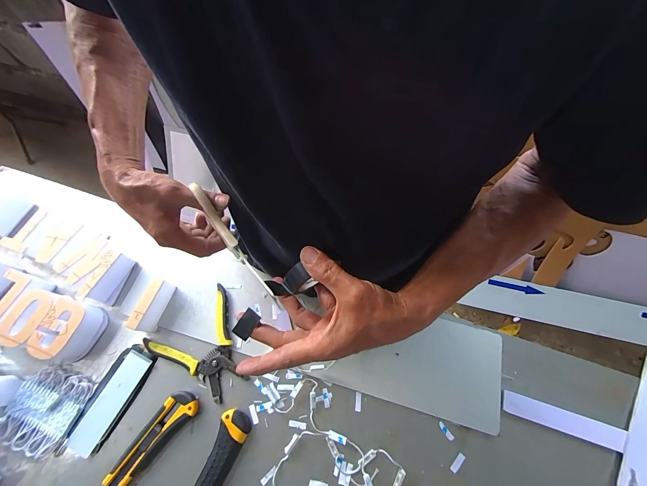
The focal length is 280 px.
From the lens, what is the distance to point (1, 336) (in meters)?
0.411

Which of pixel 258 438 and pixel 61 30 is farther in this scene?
pixel 61 30

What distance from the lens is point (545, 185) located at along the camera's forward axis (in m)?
0.282

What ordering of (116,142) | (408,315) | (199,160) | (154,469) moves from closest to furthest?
(408,315) < (116,142) < (154,469) < (199,160)

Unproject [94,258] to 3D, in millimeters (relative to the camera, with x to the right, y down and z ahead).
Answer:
(-381, 25, 466)

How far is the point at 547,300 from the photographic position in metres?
1.221

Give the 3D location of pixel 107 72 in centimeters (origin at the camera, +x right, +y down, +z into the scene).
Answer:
(-24.2, -19.1, 31.4)

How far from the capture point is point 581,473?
369 millimetres

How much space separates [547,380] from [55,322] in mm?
736

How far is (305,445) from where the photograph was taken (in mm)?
386

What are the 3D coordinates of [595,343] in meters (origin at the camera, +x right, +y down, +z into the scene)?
(1.104, 0.406, 1.136)

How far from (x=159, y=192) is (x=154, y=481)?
38.1 centimetres

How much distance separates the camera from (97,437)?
1.282ft

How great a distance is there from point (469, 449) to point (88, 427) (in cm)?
53.0

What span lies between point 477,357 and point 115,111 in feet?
1.914

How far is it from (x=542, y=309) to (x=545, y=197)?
1.221 meters

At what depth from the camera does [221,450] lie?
14.58 inches

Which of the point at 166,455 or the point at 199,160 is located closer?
the point at 166,455

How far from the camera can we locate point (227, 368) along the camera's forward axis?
427 millimetres

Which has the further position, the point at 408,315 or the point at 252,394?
the point at 252,394

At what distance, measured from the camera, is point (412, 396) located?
41.2cm

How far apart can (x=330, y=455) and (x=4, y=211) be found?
71.5 cm

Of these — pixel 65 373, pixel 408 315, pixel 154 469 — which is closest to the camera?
pixel 408 315
